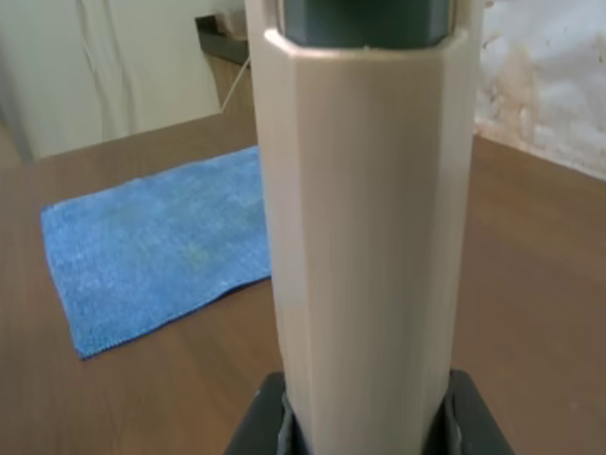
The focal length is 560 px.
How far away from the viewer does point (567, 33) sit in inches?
20.48

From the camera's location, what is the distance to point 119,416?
1.170ft

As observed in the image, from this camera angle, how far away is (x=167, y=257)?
1.689 feet

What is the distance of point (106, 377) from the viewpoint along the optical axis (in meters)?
0.390

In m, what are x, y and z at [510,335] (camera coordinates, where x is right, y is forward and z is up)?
(0.139, 0.362, -0.072)

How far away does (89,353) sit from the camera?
412 mm

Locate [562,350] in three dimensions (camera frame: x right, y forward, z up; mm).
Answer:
(166, 341, -79)

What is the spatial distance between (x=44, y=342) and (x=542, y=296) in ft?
1.207

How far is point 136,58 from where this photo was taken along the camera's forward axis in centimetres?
154.8

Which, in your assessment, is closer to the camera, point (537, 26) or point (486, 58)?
point (537, 26)

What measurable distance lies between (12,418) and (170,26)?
1393 millimetres

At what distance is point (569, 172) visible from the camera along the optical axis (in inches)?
21.76

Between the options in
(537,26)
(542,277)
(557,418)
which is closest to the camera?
(557,418)

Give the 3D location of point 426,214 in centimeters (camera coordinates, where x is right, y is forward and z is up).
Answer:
(1.4, 6.2, 0.1)

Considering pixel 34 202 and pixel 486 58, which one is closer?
pixel 486 58

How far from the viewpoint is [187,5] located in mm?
1577

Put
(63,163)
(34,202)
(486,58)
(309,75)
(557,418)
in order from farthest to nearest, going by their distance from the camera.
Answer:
1. (63,163)
2. (34,202)
3. (486,58)
4. (557,418)
5. (309,75)

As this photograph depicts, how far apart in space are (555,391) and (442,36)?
0.315 metres

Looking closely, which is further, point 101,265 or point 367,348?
point 101,265

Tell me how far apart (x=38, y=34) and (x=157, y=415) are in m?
1.307

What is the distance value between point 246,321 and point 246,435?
0.348m

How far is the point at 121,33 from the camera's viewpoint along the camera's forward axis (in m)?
1.503

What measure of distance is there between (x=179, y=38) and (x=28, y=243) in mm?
1151
